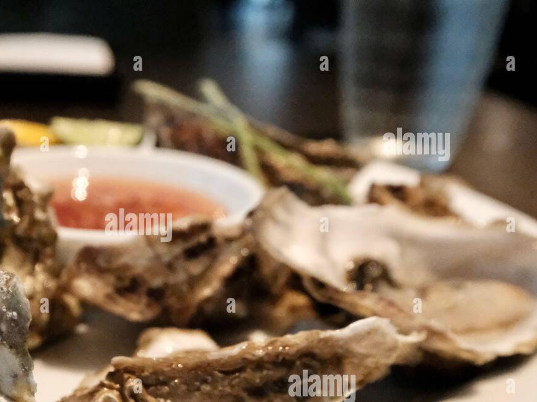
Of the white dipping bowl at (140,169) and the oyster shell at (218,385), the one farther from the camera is the white dipping bowl.
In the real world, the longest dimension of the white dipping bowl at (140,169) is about 80 millimetres.
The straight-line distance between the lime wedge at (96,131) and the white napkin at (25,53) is 159 millimetres.
